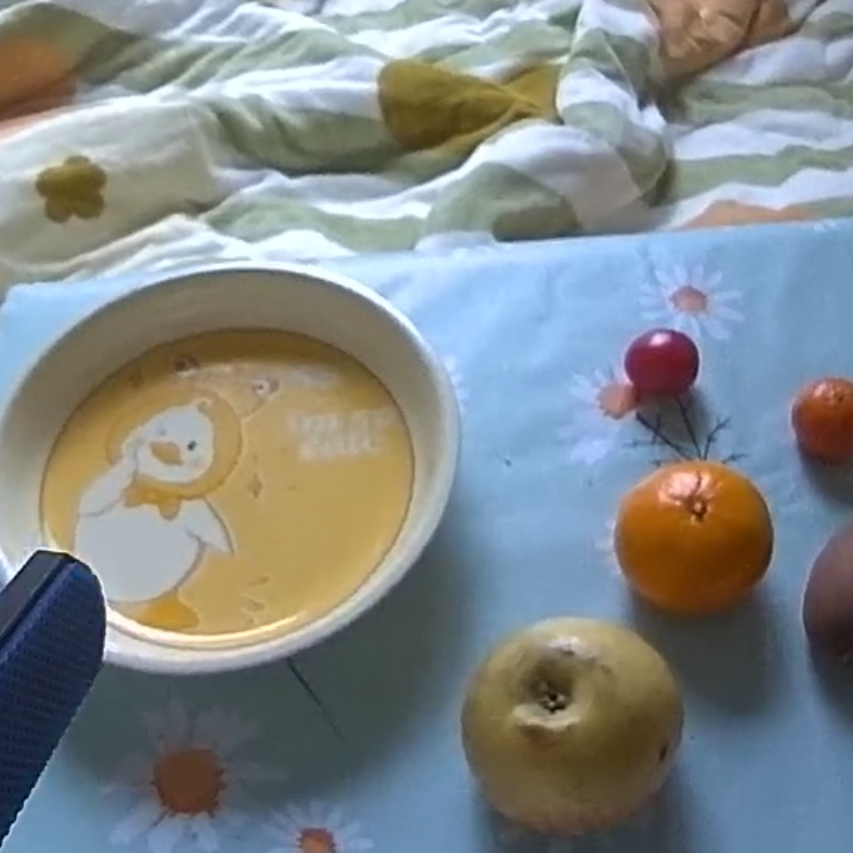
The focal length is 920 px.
Prompt: If this photo were flipped upside down, would the red cherry tomato at [661, 360] appear below the pear?
Response: yes

Prompt: To back away from the red cherry tomato at [661, 360], should the gripper move toward the right or left side of the image?
Response: left

Prompt: To get the pear centred in the shot as soon as possible, should the camera turn right or left?
Response: right

